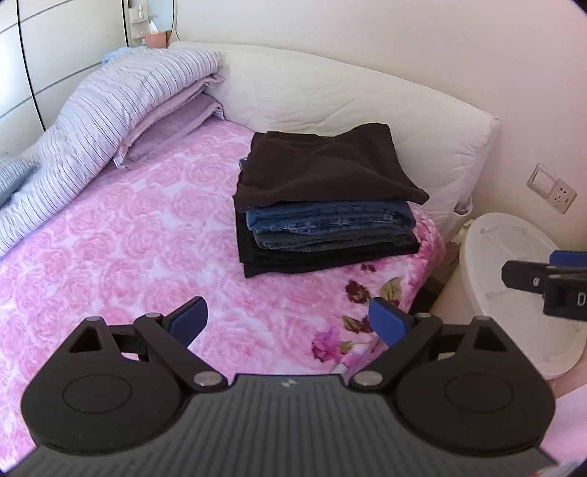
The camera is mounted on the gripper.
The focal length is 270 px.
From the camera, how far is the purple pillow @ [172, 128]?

82.6 centimeters

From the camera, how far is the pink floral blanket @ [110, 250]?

58.4 centimeters

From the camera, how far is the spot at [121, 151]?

68.8 centimeters

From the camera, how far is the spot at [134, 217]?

65.9 centimeters

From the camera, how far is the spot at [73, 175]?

60.2 centimeters

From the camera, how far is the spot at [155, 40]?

117.7 centimeters

